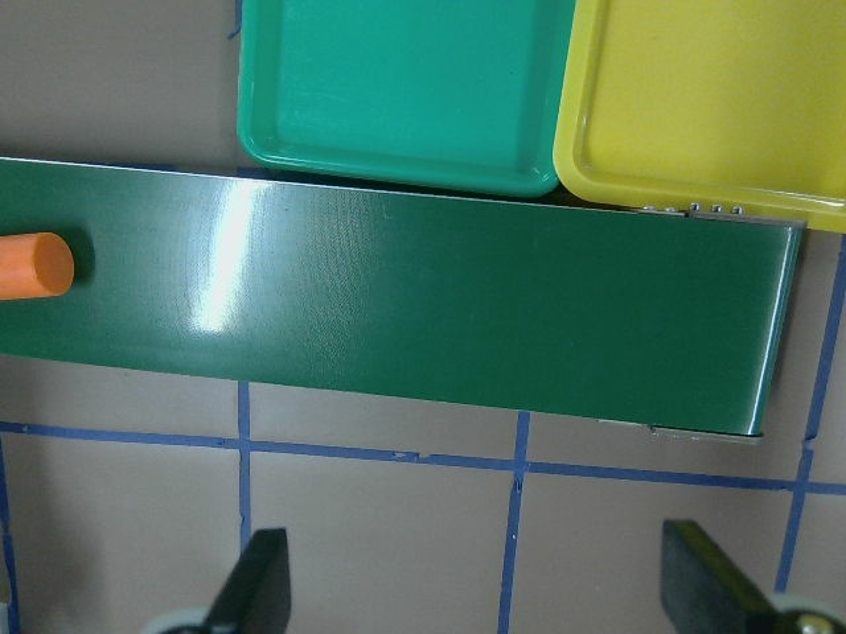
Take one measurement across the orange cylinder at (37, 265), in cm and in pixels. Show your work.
Actual size ~ 4.3 cm
Edge pixels: (37, 234), (37, 296)
Size in pixels = 296 - 234 = 62 px
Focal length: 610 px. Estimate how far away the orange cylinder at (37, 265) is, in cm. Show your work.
Distance = focal length * actual size / size in pixels = 610 * 4.3 / 62 = 42.3 cm
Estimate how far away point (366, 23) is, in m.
0.469
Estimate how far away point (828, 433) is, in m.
0.509
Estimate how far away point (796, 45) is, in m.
0.449
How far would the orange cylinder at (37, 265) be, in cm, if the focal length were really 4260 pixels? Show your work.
Distance = focal length * actual size / size in pixels = 4260 * 4.3 / 62 = 295.5 cm
